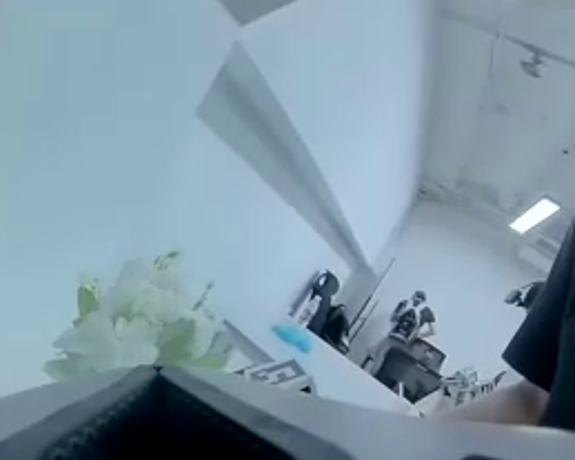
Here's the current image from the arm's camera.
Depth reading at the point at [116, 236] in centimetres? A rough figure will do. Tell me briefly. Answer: I'd estimate 59 cm.
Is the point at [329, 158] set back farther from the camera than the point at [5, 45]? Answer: Yes
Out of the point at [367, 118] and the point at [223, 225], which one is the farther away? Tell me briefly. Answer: It would be the point at [367, 118].
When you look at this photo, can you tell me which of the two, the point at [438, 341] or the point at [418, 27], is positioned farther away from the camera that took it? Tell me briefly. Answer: The point at [438, 341], I'd say.
